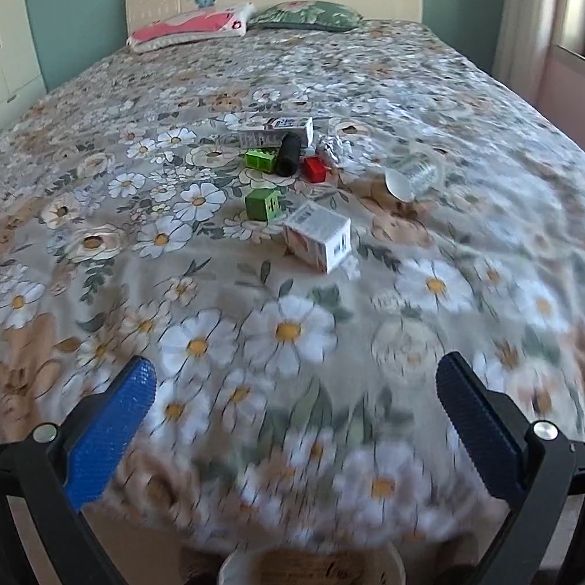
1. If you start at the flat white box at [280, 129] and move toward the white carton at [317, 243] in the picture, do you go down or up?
down
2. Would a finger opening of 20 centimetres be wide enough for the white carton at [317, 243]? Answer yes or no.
yes
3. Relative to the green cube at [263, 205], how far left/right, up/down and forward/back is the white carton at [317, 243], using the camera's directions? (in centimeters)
right 6.0, down 5.0, back 7.9
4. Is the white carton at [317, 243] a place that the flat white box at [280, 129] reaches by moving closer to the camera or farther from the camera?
closer
